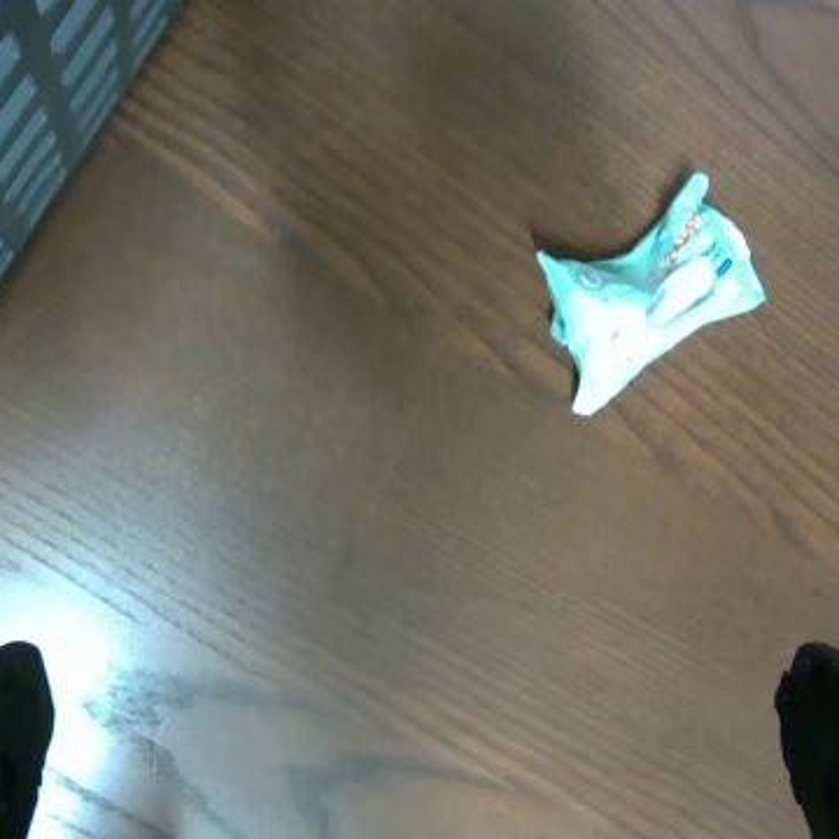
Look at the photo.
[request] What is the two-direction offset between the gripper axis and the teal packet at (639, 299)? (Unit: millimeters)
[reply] To line the gripper up with the teal packet at (639, 299) in its own frame, it should move 110 mm right and 34 mm down.
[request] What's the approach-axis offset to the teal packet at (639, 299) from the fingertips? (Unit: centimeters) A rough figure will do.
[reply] Approx. 28 cm.
